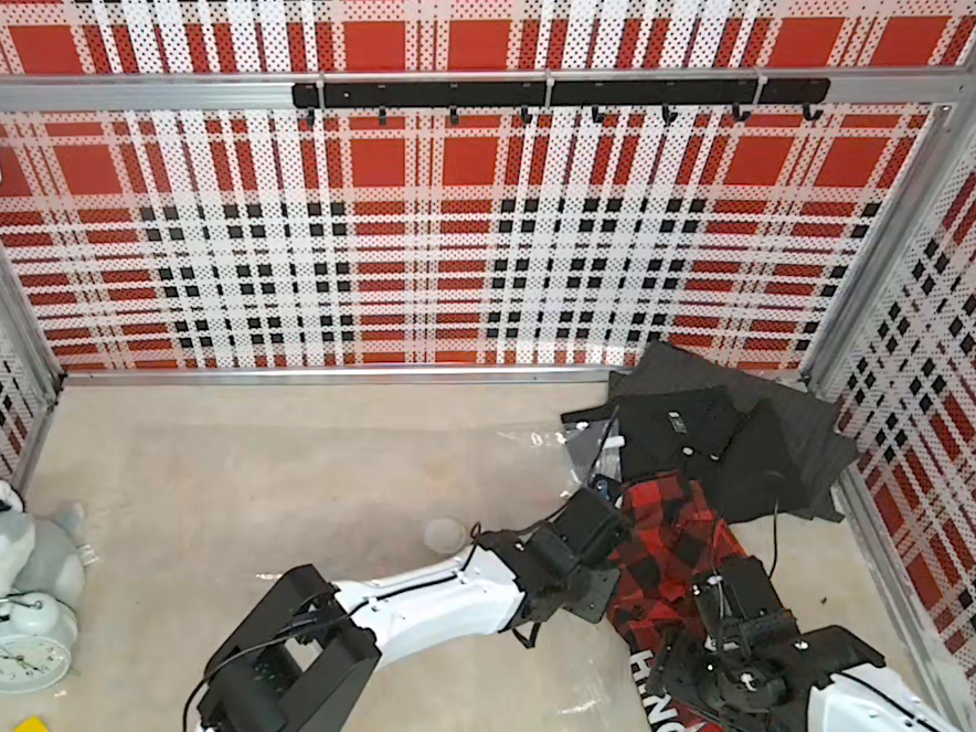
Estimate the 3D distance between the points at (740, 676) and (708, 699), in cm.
12.3
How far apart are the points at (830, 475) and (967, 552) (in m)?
0.184
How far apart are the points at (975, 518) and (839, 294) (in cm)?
37.8
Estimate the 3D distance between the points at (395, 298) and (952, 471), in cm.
75.6
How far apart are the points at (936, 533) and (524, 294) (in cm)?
62.2
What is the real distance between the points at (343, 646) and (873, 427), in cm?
94.1
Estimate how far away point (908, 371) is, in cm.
107.1
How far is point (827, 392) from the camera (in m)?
1.263
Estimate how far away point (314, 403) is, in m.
1.214
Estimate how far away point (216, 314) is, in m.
1.212
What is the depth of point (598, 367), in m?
1.275
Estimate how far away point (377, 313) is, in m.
1.220
